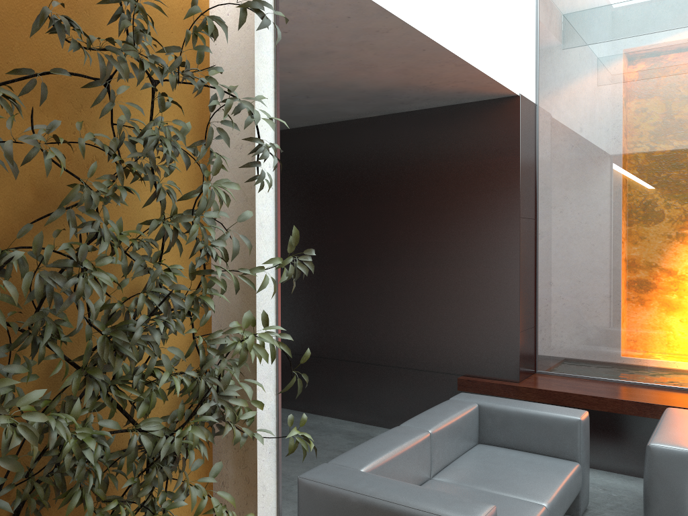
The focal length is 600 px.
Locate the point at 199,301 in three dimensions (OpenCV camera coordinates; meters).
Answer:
(-0.50, 0.15, 2.07)

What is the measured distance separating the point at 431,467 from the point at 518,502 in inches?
21.9

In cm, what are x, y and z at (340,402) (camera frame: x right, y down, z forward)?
(-4, 146, 602)

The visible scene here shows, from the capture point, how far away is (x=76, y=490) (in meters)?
1.77

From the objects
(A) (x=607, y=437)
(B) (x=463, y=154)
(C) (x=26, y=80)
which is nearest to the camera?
(C) (x=26, y=80)

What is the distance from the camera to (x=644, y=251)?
4.86m

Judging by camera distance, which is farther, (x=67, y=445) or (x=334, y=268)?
(x=334, y=268)

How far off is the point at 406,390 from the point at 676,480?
8.80ft

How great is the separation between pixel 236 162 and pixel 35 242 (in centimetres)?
89

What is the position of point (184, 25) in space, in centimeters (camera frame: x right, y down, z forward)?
(-63, -92, 234)

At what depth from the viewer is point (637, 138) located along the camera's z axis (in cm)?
488

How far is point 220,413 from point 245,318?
0.33 m

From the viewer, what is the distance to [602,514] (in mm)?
3880

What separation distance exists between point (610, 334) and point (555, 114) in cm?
196

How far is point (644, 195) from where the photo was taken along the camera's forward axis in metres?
4.86

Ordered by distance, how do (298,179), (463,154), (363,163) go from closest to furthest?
(463,154) < (363,163) < (298,179)

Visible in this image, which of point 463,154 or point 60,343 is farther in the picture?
point 463,154

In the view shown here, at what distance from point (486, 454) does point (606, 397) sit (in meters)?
1.26

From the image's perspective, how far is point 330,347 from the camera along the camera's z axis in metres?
6.07

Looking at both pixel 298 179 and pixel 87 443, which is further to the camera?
pixel 298 179

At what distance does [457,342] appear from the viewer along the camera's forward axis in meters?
5.29

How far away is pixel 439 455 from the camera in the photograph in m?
3.60

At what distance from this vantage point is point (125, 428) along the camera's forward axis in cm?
214
